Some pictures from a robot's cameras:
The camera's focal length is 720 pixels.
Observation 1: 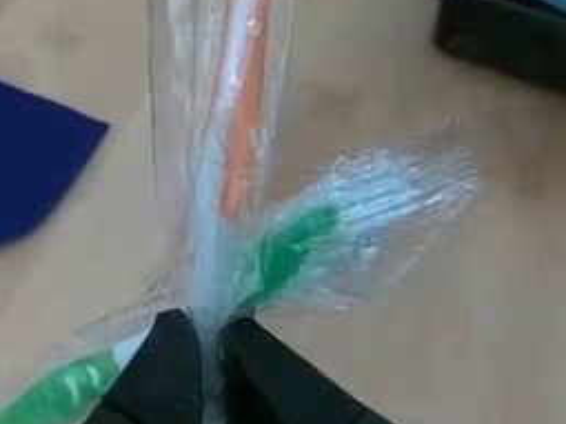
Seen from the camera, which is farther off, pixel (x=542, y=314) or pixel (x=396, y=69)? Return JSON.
{"estimate": "pixel (x=396, y=69)"}
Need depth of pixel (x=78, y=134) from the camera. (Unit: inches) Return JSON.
{"estimate_in": 12.9}
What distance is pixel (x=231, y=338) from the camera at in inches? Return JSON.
{"estimate_in": 3.8}
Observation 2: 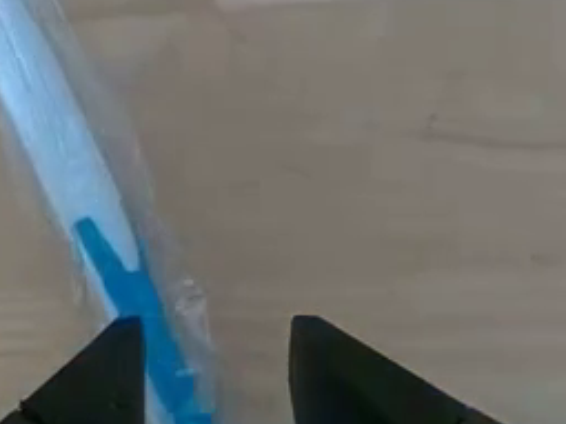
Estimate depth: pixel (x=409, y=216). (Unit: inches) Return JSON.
{"estimate_in": 5.2}
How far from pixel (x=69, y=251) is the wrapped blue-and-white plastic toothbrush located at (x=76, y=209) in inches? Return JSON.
{"estimate_in": 0.3}
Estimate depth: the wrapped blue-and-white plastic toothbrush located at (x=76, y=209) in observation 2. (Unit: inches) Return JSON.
{"estimate_in": 5.0}
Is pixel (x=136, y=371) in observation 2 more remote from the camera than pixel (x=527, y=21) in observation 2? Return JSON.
{"estimate": false}
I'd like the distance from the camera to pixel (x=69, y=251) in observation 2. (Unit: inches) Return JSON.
{"estimate_in": 5.1}
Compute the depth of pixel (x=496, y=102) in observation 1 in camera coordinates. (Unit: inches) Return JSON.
{"estimate_in": 15.0}
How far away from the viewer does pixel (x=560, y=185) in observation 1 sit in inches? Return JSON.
{"estimate_in": 14.2}
